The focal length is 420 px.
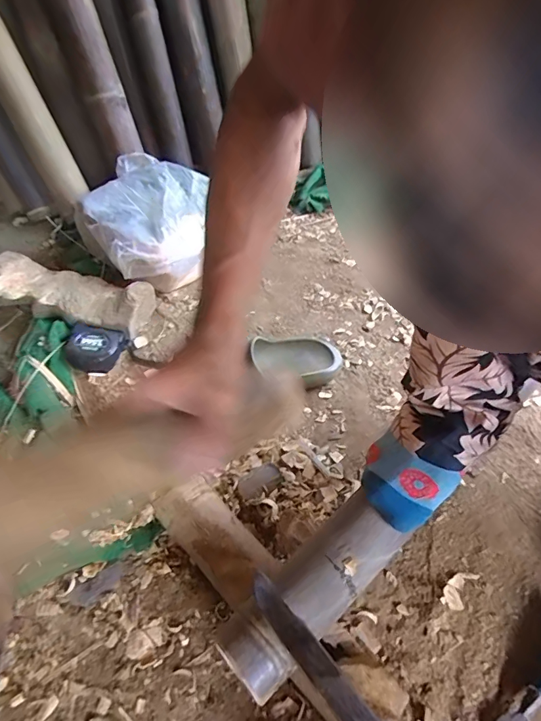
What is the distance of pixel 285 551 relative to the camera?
49.3 cm

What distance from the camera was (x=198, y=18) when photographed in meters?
0.973

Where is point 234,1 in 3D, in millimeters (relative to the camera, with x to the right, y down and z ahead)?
(-80, -787, 947)

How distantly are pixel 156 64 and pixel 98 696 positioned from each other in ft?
3.851

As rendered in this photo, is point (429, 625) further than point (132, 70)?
No

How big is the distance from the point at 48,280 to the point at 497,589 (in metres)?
0.826

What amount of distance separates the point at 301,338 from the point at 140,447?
1.698ft

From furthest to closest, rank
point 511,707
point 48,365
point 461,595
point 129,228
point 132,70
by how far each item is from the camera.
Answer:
point 132,70 → point 129,228 → point 48,365 → point 461,595 → point 511,707

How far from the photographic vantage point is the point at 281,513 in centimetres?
51.1

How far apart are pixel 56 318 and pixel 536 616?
0.804 metres

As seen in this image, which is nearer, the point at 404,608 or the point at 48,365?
the point at 404,608

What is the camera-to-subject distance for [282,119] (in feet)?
1.145

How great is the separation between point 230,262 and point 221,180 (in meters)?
0.072

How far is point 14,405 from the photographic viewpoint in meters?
0.600

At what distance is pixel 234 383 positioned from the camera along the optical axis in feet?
0.991

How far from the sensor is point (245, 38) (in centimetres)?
98.6

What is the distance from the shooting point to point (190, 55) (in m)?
1.003

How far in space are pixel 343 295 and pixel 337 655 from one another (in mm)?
605

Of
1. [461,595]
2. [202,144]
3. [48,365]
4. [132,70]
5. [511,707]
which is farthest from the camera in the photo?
[202,144]

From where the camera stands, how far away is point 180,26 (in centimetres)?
98.2

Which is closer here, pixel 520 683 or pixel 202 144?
pixel 520 683

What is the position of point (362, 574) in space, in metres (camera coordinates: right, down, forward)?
(0.090, 0.210, 0.404)

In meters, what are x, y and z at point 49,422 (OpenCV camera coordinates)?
(-0.319, 0.090, 0.590)
